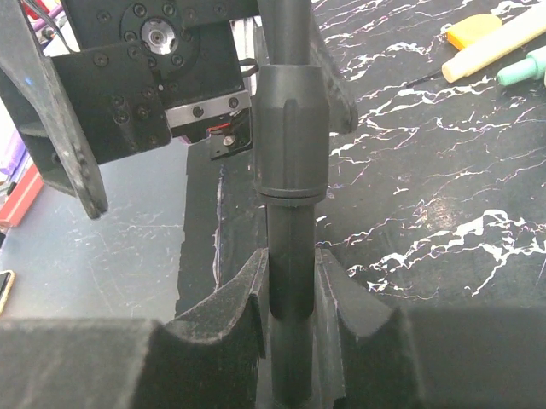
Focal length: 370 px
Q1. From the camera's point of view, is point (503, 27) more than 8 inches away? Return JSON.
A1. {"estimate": true}

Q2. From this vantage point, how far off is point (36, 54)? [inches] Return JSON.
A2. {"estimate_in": 5.2}

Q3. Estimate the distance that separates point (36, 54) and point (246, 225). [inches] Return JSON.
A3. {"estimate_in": 13.6}

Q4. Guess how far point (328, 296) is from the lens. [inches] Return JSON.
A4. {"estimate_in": 3.6}

